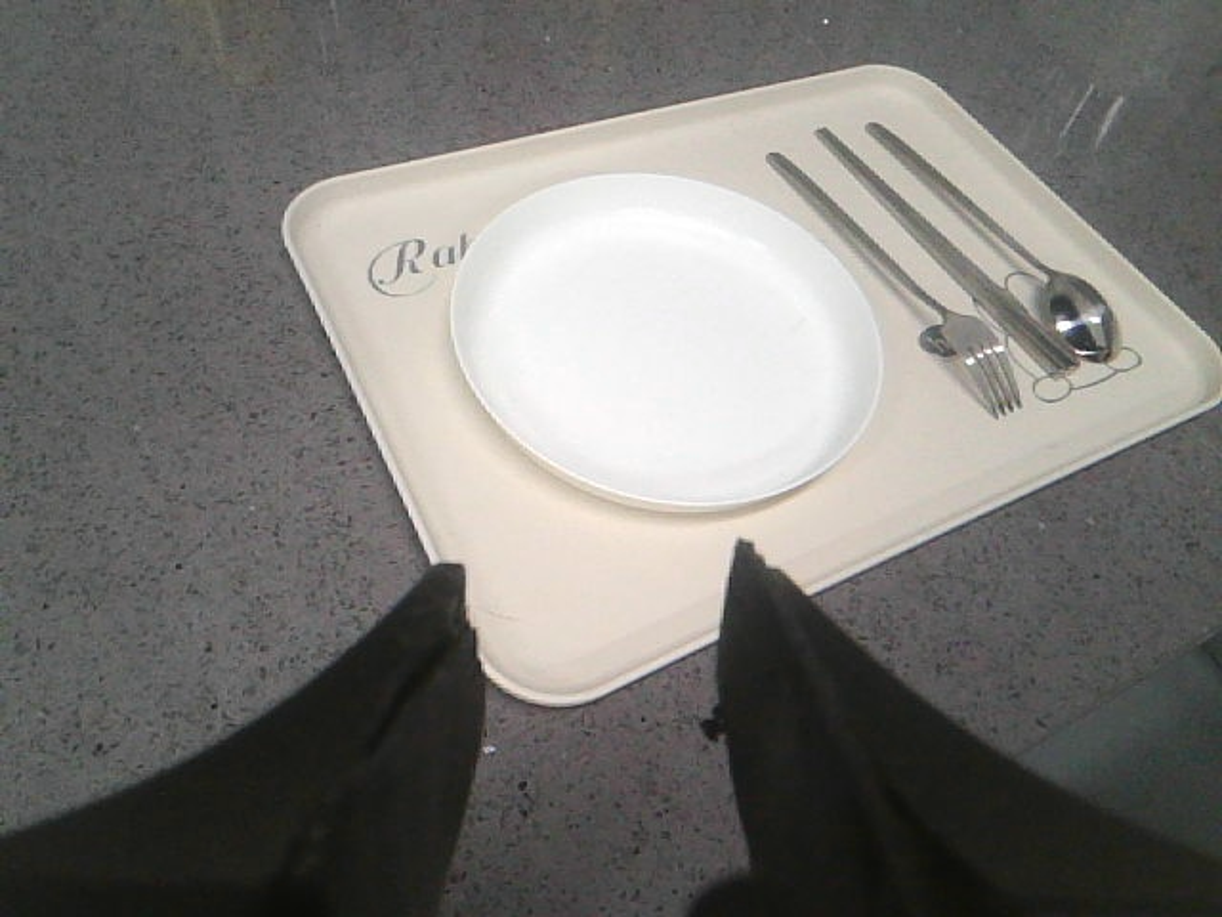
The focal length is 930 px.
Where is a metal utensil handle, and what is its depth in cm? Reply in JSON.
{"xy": [778, 161], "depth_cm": 49.0}
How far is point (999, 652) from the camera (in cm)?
34.3
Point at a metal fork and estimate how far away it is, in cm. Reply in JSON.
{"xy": [974, 342], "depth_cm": 42.9}
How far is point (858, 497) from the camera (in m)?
0.375
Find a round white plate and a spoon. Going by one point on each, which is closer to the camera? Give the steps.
Round white plate: pixel (669, 342), depth ~ 40.5 cm
Spoon: pixel (1072, 306), depth ~ 44.9 cm
Depths: 40.5 < 44.9
Closer to the camera: round white plate
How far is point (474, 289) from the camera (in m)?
0.398
